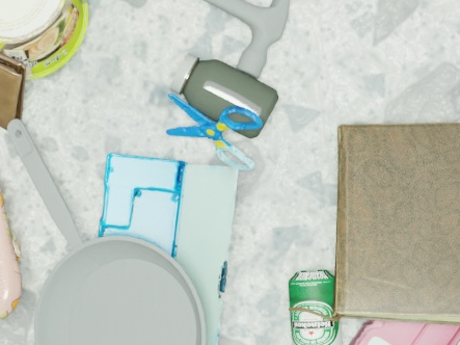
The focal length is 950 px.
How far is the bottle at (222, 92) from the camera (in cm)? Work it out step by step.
Opposite edges: (185, 78), (270, 115)
Real span across the line of sight ≈ 10.0 cm
Span in the image = √((270 − 185)² + (115 − 78)²) = 93 px
Depth = focal length × real span / span in the image = 950 × 10.0 / 93 = 102.2 cm
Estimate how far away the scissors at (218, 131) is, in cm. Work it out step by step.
Opposite edges: (169, 99), (259, 117)
Real span across the line of sight ≈ 9.8 cm
Span in the image = √((259 − 169)² + (117 − 99)²) = 92 px
Depth = focal length × real span / span in the image = 950 × 9.8 / 92 = 101.2 cm
